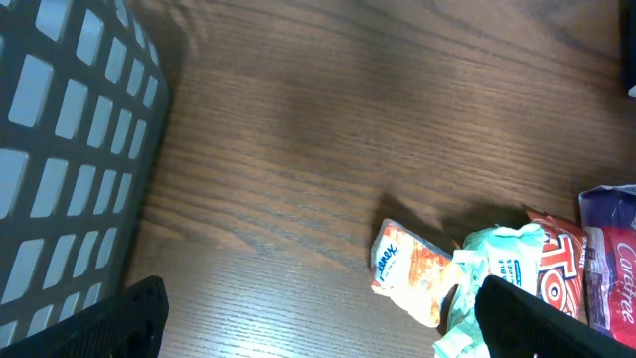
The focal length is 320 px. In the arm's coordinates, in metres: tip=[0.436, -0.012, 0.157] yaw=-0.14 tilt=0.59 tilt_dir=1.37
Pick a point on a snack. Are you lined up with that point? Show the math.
Snack: pixel (413, 268)
Spot straight below the gripper: (311, 249)
Gap right in the picture: about 0.068 m
Gap up in the picture: about -0.010 m
Picture right, in the arm's axes = (cos(yaw), sin(yaw)) = (cos(-0.14), sin(-0.14)) = (0.990, -0.140)
Picture up, in the arm's axes = (-sin(yaw), cos(yaw)) = (0.140, 0.990)
Move = gap right * picture right + gap up * picture up = 0.068 * (0.990, -0.140) + (-0.010) * (0.140, 0.990) = (0.066, -0.019) m
Target = tip + move = (0.436, -0.012) + (0.066, -0.019) = (0.502, -0.031) m
Length of the move = sqrt(0.066^2 + (-0.019)^2) = 0.069 m
Lined up (within 0.02 m)? 0.069 >= 0.02, so no
